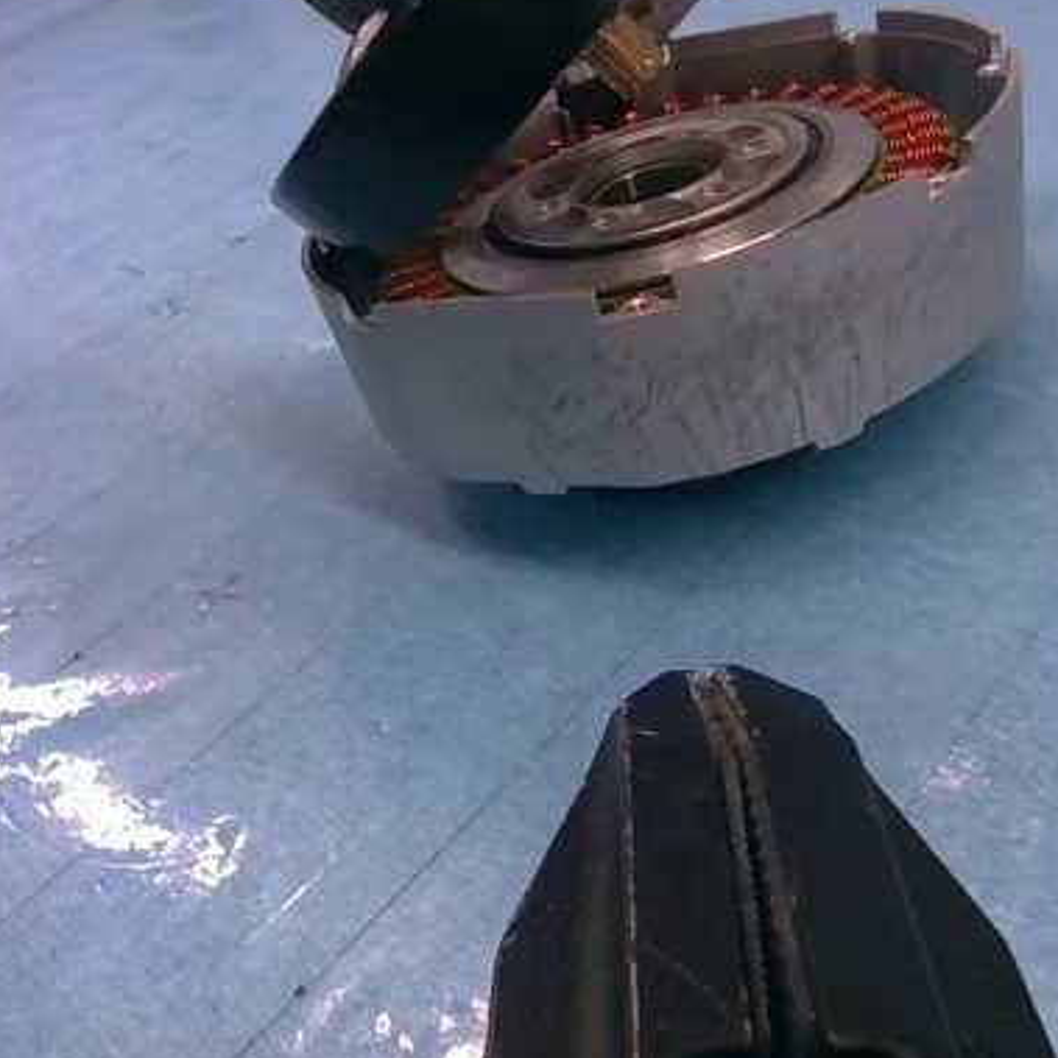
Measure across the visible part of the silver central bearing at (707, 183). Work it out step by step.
True size ~ 5.8 cm
Endpoints: (446, 260), (877, 134)
Size in pixels = sqrt((877 - 446)**2 + (260 - 134)**2) = 449 px
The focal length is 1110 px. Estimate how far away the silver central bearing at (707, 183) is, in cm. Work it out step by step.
Depth = focal length * true size / size in pixels = 1110 * 5.8 / 449 = 14.3 cm
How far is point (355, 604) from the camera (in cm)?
15.1
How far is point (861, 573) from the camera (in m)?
0.134
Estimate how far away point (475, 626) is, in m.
0.143
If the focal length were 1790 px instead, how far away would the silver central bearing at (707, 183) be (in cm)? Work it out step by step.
Depth = focal length * true size / size in pixels = 1790 * 5.8 / 449 = 23.1 cm
